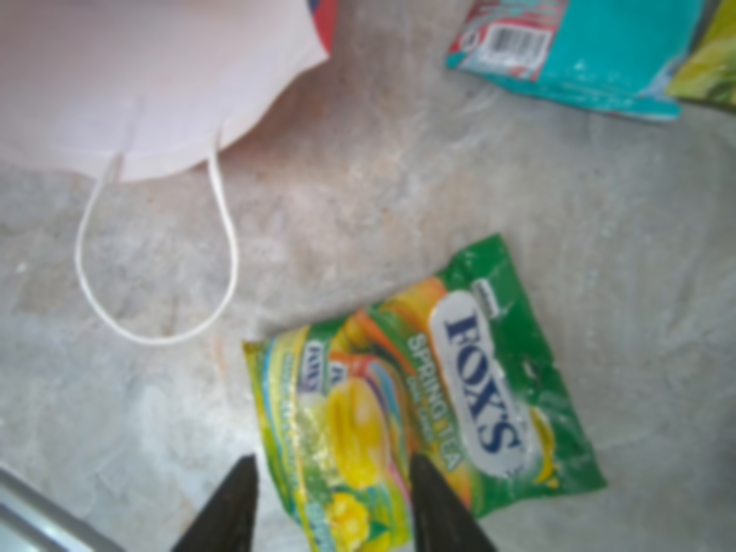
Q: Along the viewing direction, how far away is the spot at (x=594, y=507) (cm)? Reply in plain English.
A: Roughly 18.7 centimeters.
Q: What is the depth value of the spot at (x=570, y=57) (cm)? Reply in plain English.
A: The spot at (x=570, y=57) sits about 20.4 centimeters away.
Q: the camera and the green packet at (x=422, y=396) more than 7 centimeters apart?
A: Yes.
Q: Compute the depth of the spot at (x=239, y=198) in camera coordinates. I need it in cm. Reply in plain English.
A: Roughly 22.2 centimeters.
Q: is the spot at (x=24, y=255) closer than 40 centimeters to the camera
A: Yes.
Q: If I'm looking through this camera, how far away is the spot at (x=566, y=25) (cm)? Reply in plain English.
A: It's 20.4 centimeters away.
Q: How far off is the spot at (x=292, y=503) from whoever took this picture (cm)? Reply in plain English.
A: I'd estimate 15.6 centimeters.
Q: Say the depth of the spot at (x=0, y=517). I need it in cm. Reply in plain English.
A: About 18.5 centimeters from the camera.
